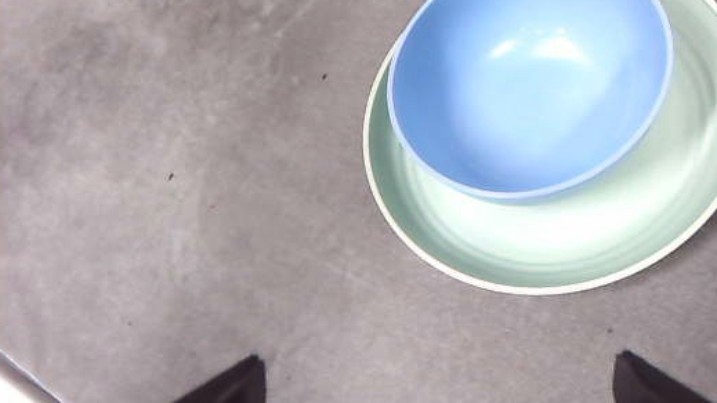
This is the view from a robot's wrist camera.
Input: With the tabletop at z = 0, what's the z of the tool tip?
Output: 19 cm
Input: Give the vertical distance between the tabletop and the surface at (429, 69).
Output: 3 cm
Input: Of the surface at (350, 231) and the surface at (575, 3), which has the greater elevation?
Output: The surface at (575, 3)
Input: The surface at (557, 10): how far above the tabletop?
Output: 2 cm
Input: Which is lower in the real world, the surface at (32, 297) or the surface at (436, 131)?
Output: The surface at (32, 297)
